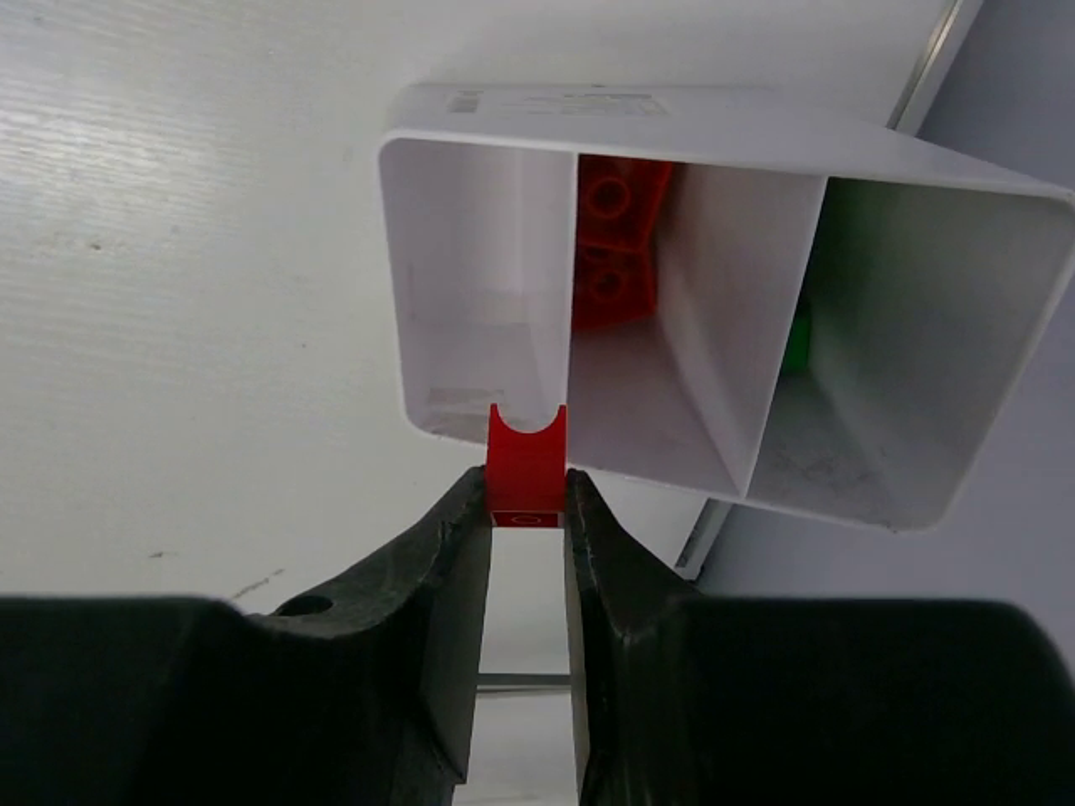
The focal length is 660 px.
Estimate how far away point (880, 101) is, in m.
0.247
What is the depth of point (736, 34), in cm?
22.6
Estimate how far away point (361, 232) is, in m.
0.244
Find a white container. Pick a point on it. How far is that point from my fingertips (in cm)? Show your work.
Where the fingertips would meet: pixel (527, 481), depth ≈ 14.9 cm
White container: pixel (943, 259), depth ≈ 16.9 cm
Ahead = object depth − fingertip depth = 16.9 − 14.9 = 2.0 cm
Right of the fingertips ≈ 10.7 cm
Down from the fingertips ≈ -5.5 cm
Distance = √(ahead² + right² + down²) = √(2.0² + 10.7² + (-5.5)²) = 12.2 cm
